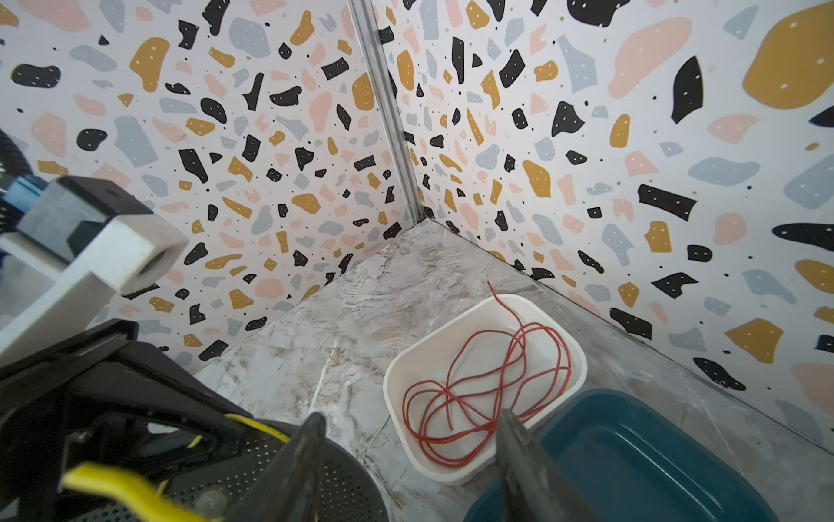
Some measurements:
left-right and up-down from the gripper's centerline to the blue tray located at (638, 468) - 10 inches to the right; 10 inches down
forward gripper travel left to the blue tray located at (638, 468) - 5 inches
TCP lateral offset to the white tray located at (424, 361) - 1 inch to the right
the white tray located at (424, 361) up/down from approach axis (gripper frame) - 10 inches down
